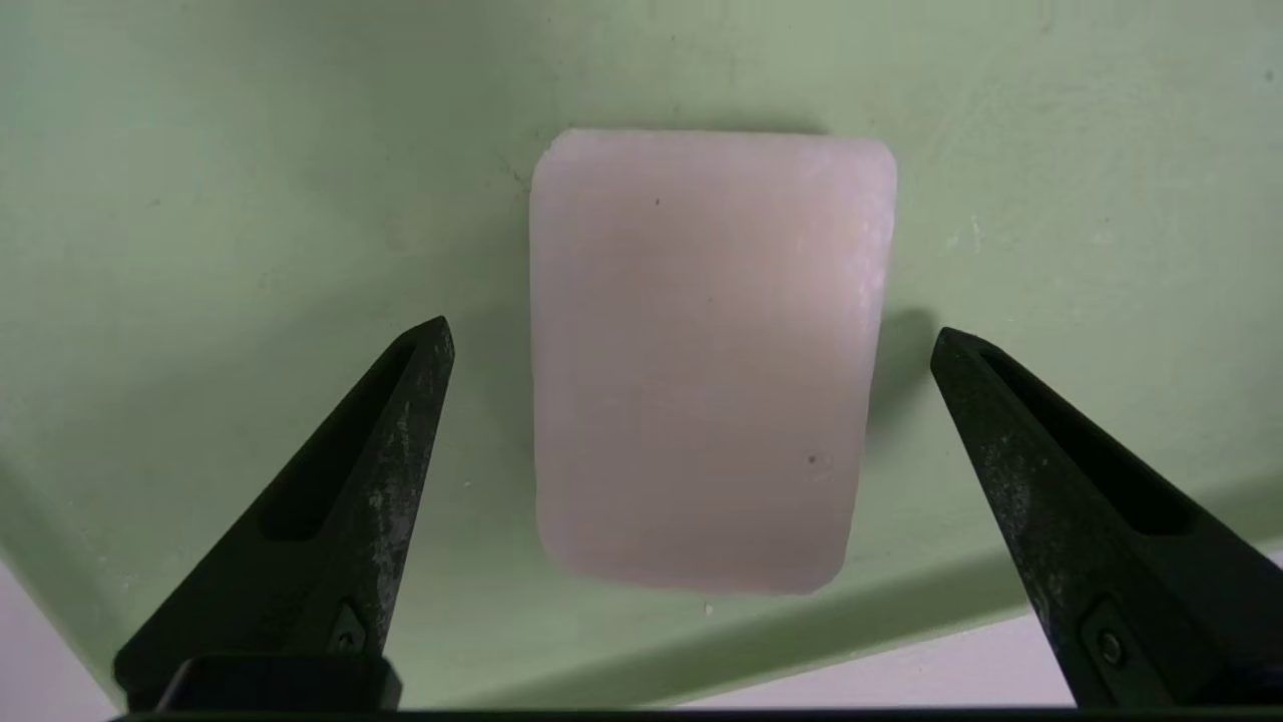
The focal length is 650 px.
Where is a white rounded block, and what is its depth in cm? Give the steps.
Pixel: (702, 362)
Opposite edges: (700, 590), (715, 131)
Size in the image = sqrt((715 - 700)^2 + (590 - 131)^2) = 459 px
True size ≈ 8.0 cm
Depth = focal length * true size / size in the image = 650 * 8.0 / 459 = 11.3 cm
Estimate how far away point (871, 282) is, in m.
0.10
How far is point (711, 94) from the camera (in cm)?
11.9
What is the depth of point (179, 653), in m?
0.06
